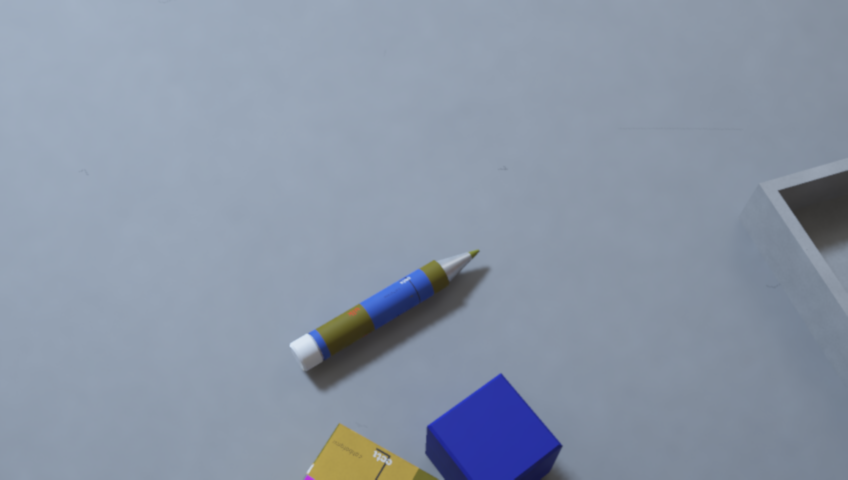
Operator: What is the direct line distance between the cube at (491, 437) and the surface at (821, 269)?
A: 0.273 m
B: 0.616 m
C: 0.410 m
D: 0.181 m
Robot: D
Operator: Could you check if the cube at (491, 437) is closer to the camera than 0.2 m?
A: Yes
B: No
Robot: B
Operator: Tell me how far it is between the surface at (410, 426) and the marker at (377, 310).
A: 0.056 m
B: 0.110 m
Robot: A
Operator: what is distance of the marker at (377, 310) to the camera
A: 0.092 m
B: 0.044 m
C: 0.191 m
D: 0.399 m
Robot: D
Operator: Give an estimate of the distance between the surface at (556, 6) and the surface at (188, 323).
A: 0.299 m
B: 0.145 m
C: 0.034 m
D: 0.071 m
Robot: A
